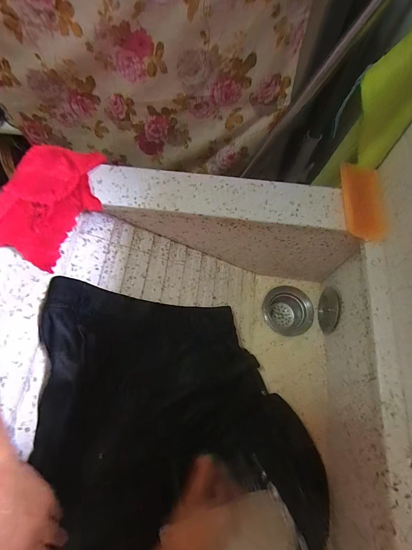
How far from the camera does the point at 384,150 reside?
1.281 feet

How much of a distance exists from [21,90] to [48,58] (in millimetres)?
95

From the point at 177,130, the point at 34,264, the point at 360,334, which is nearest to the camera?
the point at 34,264

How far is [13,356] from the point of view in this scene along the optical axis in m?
0.329

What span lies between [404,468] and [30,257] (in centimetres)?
52.8

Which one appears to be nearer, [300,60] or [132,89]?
[300,60]

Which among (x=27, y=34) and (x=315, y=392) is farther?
(x=315, y=392)

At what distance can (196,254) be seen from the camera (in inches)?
20.75

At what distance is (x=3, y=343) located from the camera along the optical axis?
0.336 m

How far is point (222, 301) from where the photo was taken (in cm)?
52.9

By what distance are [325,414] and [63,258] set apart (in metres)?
0.512

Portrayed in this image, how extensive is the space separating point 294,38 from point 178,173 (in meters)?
0.236

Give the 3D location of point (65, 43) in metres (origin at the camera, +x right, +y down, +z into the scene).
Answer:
(-0.201, -0.331, 0.384)

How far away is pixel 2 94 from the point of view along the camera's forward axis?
0.480 m

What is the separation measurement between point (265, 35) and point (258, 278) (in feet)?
1.317

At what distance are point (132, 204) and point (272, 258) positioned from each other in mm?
275

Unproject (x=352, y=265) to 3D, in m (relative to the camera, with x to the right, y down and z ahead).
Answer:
(0.251, -0.017, 0.458)

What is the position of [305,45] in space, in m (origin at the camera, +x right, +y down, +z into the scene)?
(0.136, -0.314, 0.366)

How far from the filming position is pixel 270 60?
1.275 feet

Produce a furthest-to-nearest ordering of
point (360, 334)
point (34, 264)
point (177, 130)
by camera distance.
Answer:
1. point (177, 130)
2. point (360, 334)
3. point (34, 264)

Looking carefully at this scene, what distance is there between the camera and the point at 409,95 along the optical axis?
0.334 metres

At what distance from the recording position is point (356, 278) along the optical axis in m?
0.440

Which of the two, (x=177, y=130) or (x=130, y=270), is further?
(x=177, y=130)
